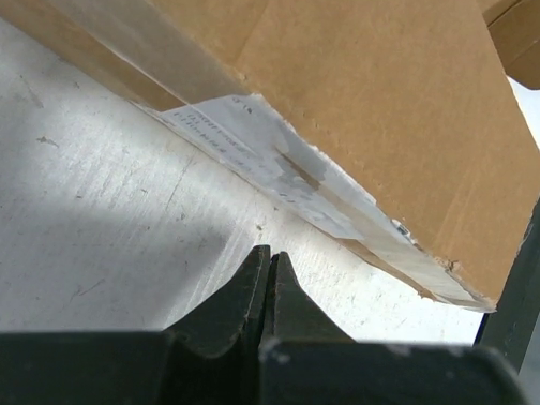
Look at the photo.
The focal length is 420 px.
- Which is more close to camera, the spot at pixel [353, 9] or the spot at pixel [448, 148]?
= spot at pixel [353, 9]
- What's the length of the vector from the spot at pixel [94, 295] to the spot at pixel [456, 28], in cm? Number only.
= 13.6
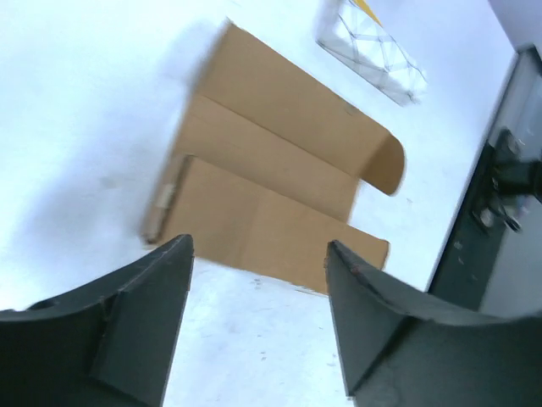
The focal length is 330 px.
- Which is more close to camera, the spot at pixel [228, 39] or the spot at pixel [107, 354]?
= spot at pixel [107, 354]
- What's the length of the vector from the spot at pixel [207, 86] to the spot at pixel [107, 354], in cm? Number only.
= 29.4
